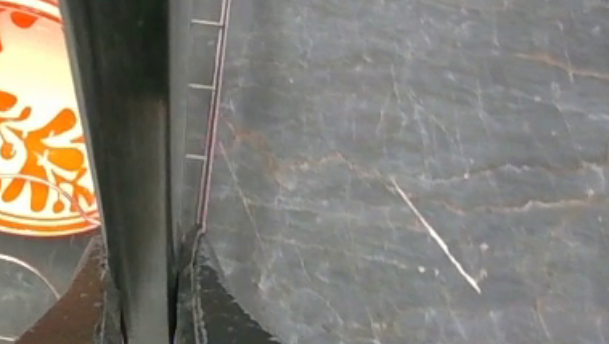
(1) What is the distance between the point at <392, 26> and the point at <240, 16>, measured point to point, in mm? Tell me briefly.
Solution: That's roughly 89 mm.
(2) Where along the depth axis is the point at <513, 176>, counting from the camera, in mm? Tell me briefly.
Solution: Depth: 387 mm.
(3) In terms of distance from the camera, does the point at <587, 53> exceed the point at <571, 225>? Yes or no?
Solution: Yes.
